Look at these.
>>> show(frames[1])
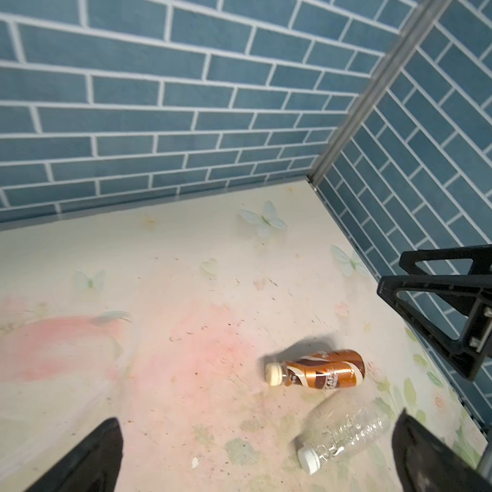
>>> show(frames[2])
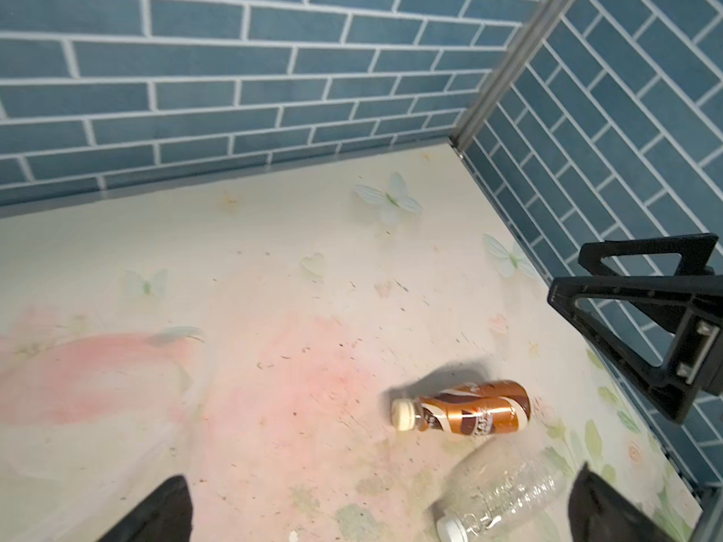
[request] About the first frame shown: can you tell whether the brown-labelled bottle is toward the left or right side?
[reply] Right.
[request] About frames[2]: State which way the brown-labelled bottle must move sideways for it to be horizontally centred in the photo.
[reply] Left.
